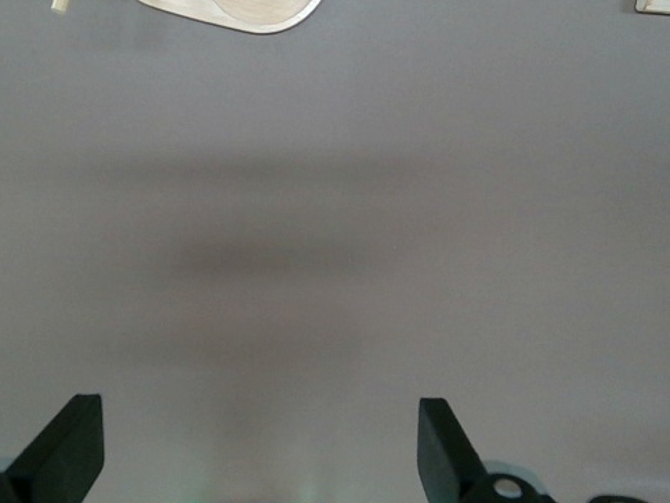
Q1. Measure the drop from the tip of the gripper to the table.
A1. 41.5 cm

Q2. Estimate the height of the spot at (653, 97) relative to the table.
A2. 0.0 cm

